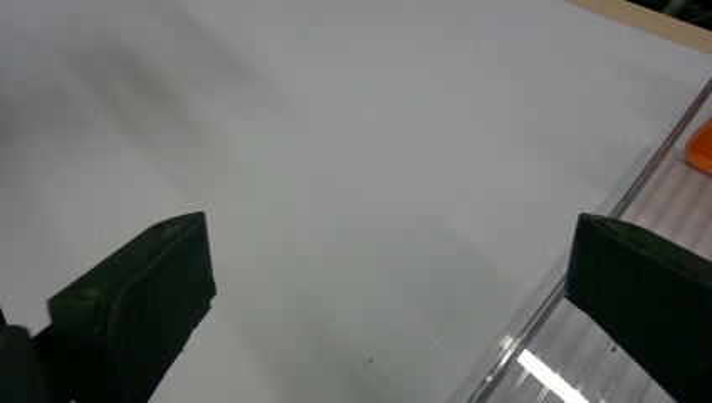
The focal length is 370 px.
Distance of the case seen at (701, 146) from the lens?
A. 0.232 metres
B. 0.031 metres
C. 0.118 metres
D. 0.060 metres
A
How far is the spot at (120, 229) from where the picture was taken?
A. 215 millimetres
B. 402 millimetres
A
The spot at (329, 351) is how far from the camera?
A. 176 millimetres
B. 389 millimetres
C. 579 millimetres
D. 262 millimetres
A
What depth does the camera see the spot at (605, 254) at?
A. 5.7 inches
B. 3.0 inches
B
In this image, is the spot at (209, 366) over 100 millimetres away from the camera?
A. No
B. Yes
B
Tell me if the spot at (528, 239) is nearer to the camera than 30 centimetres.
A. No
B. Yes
B
